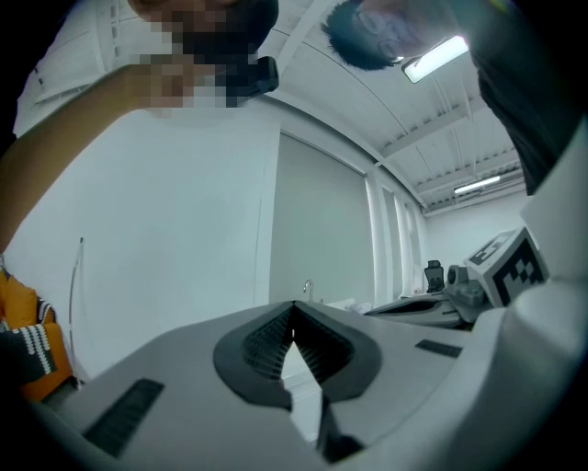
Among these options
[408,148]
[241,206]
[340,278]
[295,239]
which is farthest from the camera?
[408,148]

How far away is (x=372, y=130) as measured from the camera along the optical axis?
1.47 metres

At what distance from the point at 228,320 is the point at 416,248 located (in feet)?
12.38

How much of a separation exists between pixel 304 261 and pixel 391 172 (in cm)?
232.2

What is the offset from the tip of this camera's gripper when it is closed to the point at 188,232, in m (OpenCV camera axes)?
(-0.573, -0.066, 0.535)

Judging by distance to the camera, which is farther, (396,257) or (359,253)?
(396,257)

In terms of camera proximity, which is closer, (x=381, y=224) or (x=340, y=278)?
(x=340, y=278)

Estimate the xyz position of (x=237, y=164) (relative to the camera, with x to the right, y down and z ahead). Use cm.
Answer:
(-38.6, -48.8, 85.9)

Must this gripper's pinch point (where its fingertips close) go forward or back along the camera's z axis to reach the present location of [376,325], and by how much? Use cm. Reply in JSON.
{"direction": "back", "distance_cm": 5.0}

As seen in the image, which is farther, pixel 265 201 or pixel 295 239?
pixel 295 239

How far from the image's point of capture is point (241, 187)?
2.773 feet

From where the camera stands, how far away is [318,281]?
1.20 m

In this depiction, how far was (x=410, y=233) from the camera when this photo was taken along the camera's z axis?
2.70 metres

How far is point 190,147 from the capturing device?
2.318ft

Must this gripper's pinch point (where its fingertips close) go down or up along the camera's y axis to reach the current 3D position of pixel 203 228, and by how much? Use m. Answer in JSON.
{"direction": "up", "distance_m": 0.087}

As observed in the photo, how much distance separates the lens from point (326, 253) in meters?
1.31

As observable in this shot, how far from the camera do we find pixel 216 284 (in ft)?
2.19

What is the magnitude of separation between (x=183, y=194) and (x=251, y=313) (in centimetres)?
88.0

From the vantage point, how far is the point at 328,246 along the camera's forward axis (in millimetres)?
1332

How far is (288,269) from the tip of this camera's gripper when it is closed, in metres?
0.99

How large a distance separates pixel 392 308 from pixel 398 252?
8.597ft

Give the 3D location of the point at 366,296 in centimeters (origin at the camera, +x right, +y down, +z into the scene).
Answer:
(90.2, 77.0, 152.1)

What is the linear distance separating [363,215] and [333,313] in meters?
1.96

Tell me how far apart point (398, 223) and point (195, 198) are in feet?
10.13

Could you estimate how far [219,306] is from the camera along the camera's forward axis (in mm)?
647

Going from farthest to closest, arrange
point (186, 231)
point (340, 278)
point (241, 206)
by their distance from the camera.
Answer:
point (340, 278) > point (241, 206) > point (186, 231)

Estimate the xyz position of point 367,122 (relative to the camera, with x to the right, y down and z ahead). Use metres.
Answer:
(0.955, -1.454, 1.381)
